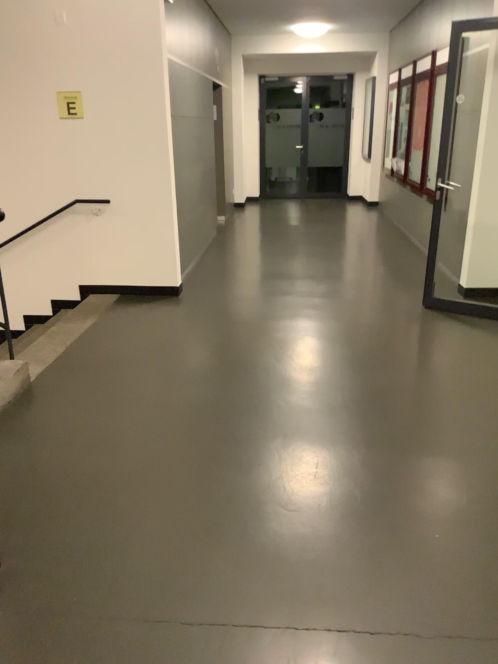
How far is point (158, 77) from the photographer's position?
180 inches

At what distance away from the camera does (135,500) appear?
2.32 meters

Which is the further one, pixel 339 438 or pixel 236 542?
pixel 339 438

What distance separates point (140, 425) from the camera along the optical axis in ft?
9.53

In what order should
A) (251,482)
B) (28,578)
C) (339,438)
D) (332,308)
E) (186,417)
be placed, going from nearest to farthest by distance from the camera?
(28,578) < (251,482) < (339,438) < (186,417) < (332,308)

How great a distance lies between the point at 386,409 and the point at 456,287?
200 cm

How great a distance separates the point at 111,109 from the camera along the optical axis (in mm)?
4844

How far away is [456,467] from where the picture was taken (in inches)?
99.2

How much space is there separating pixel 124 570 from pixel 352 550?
0.83 meters

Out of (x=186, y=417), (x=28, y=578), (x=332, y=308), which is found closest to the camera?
(x=28, y=578)

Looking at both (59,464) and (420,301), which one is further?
(420,301)

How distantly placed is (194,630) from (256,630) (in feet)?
0.64

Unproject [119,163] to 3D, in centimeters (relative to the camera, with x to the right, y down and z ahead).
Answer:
(-115, -144, 491)

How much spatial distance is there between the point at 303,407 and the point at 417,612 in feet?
4.60

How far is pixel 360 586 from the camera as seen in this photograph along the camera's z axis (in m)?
1.87

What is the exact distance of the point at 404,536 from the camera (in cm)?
209

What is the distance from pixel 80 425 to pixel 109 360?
856mm

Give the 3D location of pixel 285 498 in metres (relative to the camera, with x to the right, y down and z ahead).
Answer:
(0.16, 0.73, 2.32)

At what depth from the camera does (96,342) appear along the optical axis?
4.03m

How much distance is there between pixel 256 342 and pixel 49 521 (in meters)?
2.09

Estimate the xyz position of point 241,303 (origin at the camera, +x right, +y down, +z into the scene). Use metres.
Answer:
(-0.06, -0.19, 4.83)

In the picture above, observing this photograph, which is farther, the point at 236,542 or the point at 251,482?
the point at 251,482

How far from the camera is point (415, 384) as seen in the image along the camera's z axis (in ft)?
10.9
